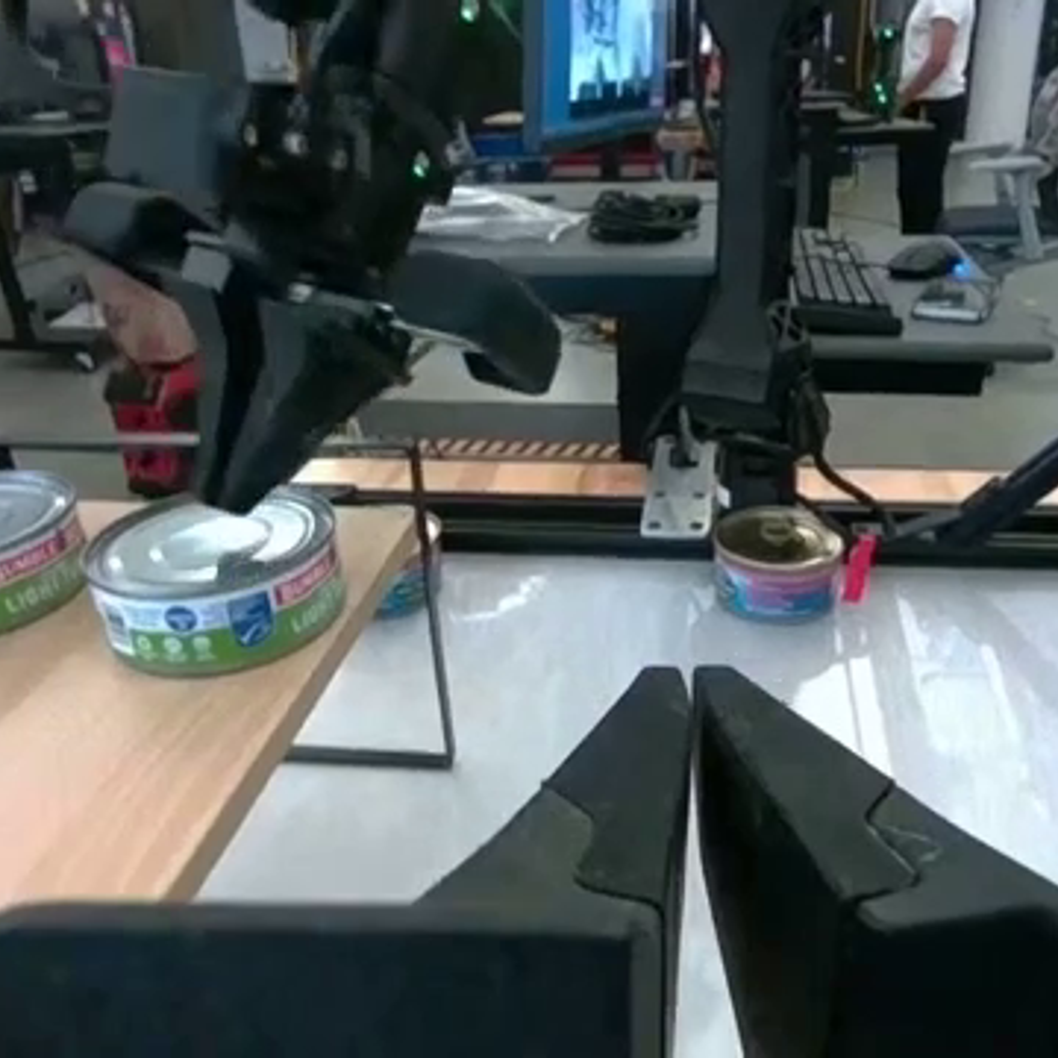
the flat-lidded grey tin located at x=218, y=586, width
Probably around 79 mm.

